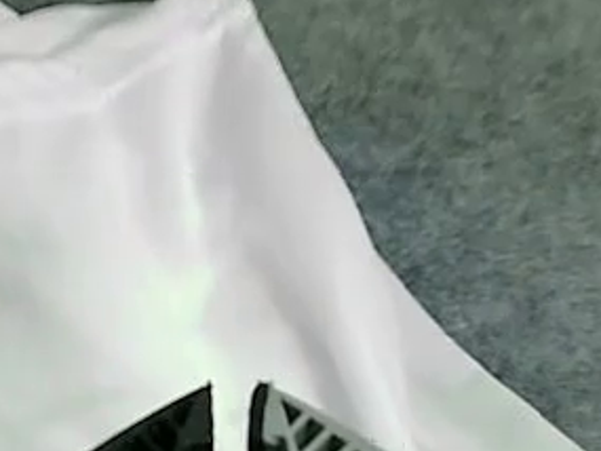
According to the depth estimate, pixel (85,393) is 9 inches from the camera.
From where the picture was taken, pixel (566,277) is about 10 inches away.
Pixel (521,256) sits 10 inches from the camera.
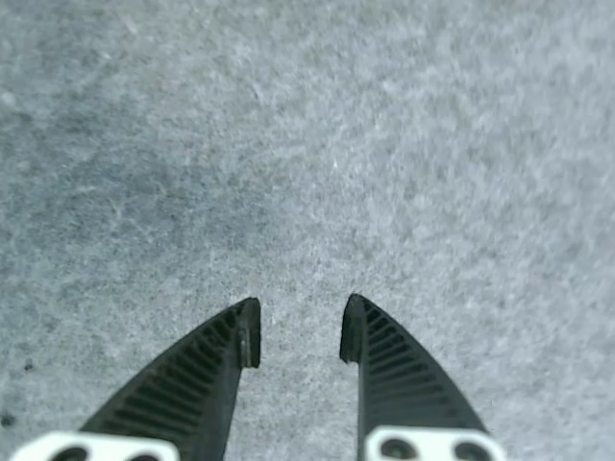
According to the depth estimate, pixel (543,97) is 7 inches from the camera.
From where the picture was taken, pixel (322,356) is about 7 inches away.
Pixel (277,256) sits 7 inches from the camera.
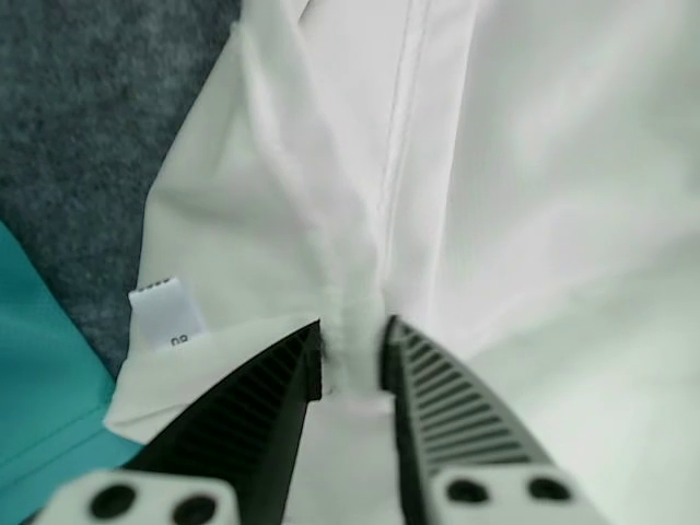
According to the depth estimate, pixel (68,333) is 5 inches from the camera.
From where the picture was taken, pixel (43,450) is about 5 inches away.
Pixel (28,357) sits 5 inches from the camera.
